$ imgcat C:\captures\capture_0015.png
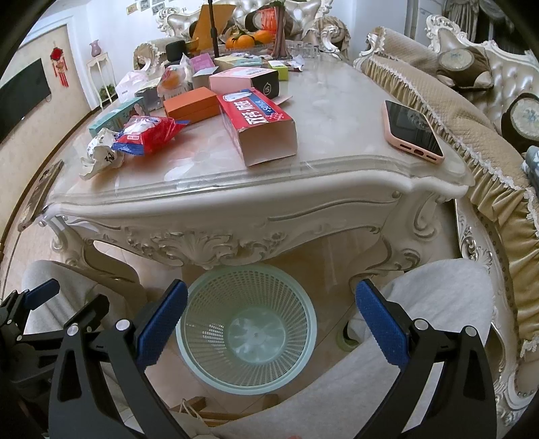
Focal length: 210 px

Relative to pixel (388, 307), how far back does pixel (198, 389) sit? Estimated 339 millimeters.
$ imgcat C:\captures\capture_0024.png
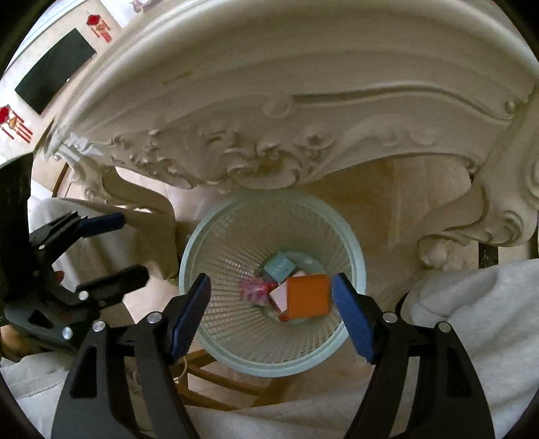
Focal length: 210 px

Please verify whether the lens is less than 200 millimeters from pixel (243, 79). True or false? true
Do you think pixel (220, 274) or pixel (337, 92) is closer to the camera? Pixel (337, 92) is the nearer one.
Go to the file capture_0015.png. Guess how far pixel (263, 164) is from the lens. It's 170 millimeters away.
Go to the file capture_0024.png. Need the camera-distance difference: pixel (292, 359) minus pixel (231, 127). The gap is 66 millimeters.
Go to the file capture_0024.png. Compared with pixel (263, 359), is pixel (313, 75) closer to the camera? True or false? true
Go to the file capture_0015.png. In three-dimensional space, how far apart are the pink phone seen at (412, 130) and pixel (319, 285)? I get 480 millimeters.
